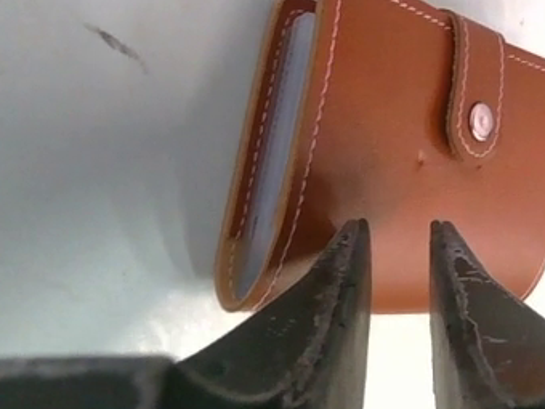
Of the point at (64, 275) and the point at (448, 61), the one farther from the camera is the point at (448, 61).
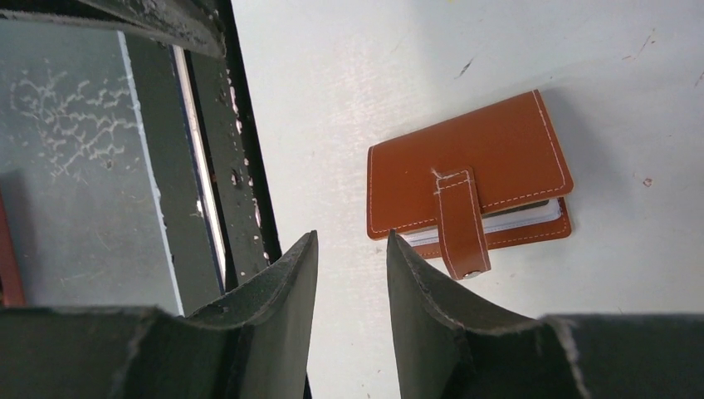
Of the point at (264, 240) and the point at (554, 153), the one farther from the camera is the point at (264, 240).
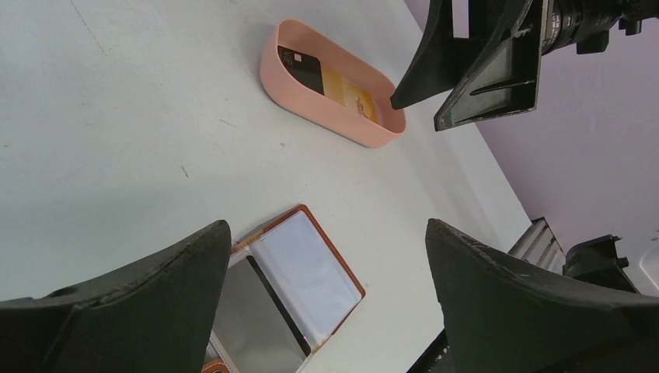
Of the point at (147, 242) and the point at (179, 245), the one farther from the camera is the point at (147, 242).
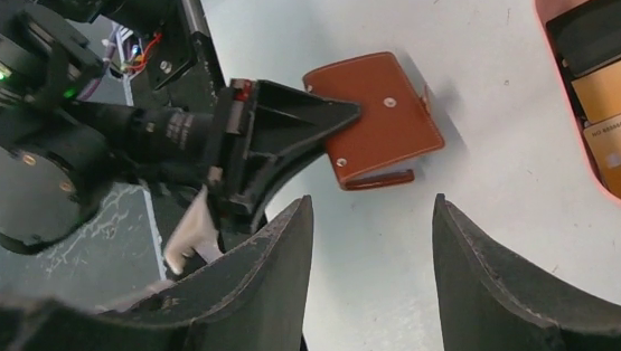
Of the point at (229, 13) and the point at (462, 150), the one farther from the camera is the point at (229, 13).
